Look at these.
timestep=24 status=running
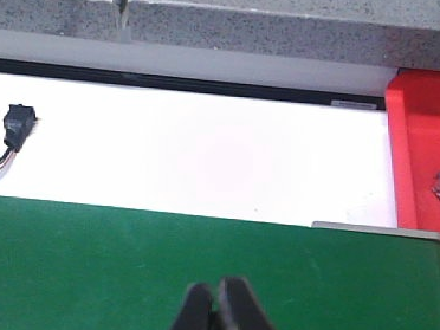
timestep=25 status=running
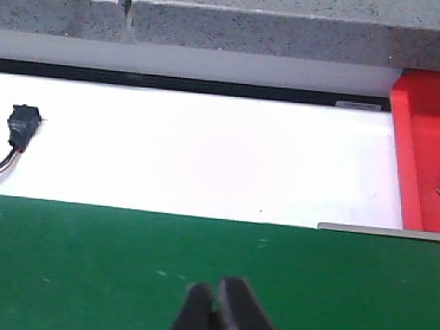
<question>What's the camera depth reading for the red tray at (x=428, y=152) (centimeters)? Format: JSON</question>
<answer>{"estimate_cm": 46.7}</answer>
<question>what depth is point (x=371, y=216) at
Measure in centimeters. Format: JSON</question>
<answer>{"estimate_cm": 43.0}</answer>
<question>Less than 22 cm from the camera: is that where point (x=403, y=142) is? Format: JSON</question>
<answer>{"estimate": false}</answer>
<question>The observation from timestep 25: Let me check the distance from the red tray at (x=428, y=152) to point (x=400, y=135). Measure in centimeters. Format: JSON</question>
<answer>{"estimate_cm": 4.3}</answer>
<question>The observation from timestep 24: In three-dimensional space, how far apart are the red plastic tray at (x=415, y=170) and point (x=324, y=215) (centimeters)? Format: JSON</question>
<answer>{"estimate_cm": 8.5}</answer>
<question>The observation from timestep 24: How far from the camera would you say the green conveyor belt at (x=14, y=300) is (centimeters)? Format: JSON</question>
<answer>{"estimate_cm": 30.7}</answer>
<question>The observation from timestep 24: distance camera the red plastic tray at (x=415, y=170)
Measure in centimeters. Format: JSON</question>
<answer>{"estimate_cm": 45.6}</answer>
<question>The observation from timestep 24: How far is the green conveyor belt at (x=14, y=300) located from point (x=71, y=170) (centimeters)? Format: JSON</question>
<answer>{"estimate_cm": 15.8}</answer>
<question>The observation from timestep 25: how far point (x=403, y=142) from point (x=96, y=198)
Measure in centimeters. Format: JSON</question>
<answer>{"estimate_cm": 23.2}</answer>
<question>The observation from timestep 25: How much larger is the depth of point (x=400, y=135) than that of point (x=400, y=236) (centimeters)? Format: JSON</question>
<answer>{"estimate_cm": 10.4}</answer>
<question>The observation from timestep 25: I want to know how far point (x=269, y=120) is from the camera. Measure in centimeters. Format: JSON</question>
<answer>{"estimate_cm": 48.8}</answer>
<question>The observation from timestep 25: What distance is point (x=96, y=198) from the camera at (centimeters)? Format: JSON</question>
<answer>{"estimate_cm": 43.4}</answer>
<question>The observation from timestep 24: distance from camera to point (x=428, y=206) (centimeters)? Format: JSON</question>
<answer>{"estimate_cm": 43.3}</answer>
